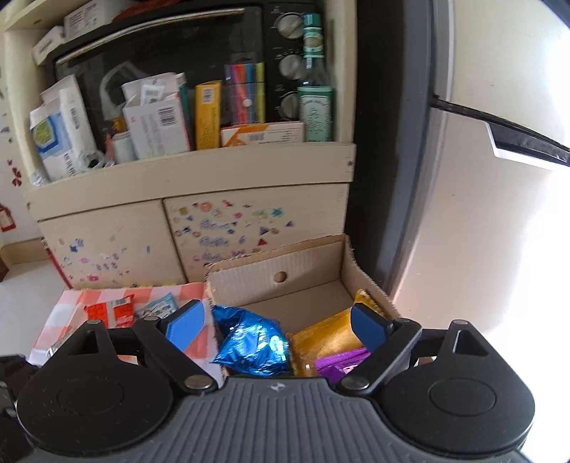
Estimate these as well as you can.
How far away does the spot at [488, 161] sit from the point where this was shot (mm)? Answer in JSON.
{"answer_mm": 243}
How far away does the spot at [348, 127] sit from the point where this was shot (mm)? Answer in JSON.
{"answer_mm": 330}
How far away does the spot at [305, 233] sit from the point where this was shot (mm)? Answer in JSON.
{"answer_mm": 408}
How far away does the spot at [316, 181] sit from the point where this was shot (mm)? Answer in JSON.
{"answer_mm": 357}
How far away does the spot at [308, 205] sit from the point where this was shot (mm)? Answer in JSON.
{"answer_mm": 380}
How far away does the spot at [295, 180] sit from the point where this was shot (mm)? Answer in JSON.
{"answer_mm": 353}
